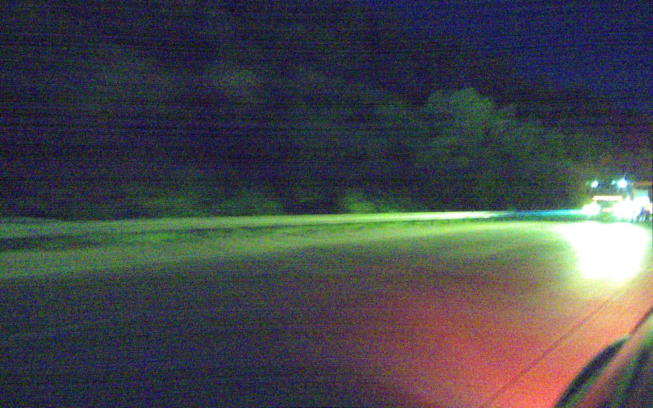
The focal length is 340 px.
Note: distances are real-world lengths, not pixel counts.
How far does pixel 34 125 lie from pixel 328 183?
539 inches

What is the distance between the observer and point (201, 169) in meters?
16.6

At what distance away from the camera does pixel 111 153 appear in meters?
14.3

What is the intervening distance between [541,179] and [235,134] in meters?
35.0

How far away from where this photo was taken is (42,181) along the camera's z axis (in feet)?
34.6

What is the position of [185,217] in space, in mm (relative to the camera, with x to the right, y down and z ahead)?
(-5507, 663, 13564)

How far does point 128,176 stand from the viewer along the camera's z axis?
12.7 meters

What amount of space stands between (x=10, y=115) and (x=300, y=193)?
1241 cm

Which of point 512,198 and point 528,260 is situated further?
point 512,198

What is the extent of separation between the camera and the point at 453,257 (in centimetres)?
884

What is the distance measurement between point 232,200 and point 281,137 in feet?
24.3

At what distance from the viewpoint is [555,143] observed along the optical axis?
5489 centimetres

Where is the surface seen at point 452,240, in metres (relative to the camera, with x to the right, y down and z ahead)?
(4.93, 1.46, 12.72)

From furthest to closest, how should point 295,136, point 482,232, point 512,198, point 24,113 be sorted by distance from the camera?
point 512,198, point 295,136, point 482,232, point 24,113

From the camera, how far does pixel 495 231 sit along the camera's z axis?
16.7 metres

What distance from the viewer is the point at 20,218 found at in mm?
11338

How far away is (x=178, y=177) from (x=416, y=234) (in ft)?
33.6

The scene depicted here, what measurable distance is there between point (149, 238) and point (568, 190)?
162ft

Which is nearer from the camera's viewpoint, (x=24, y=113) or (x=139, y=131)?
(x=24, y=113)

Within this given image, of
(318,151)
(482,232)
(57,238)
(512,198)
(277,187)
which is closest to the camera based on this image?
(57,238)

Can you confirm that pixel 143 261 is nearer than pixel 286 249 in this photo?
Yes

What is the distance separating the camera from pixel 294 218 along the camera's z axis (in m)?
15.1

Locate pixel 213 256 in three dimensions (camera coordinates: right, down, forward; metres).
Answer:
(-2.77, 1.38, 8.59)
